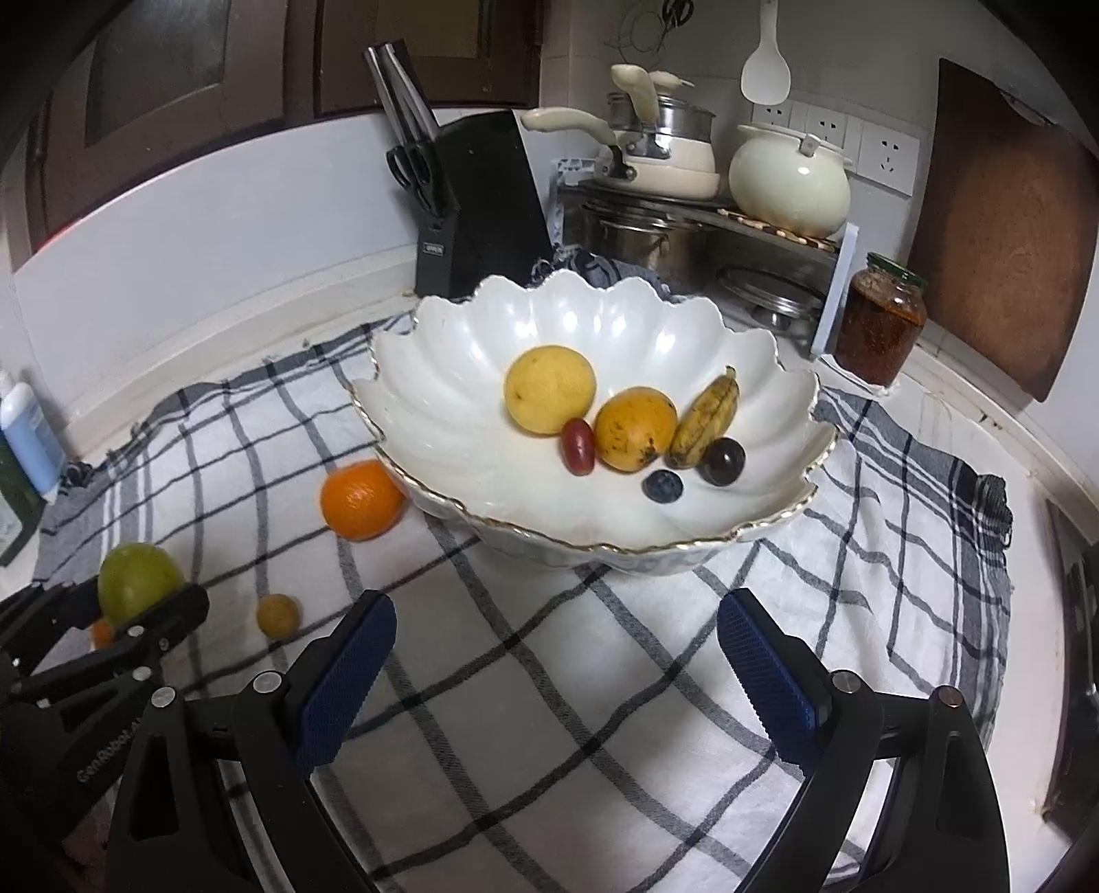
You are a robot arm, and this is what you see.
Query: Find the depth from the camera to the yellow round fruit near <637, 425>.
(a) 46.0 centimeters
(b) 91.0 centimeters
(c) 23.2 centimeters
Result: c
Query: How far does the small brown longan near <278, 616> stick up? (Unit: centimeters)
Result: 1.7 centimeters
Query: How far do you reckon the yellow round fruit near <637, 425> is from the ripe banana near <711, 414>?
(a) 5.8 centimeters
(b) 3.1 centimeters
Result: a
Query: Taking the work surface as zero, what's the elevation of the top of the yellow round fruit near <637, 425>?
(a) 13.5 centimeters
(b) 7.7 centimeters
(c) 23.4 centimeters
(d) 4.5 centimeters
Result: d
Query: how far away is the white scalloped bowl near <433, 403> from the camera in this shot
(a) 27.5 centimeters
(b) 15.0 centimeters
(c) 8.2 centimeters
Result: a
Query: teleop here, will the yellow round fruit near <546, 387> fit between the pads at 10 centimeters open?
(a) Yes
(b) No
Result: a
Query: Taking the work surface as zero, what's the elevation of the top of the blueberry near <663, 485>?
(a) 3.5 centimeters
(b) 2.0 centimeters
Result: b
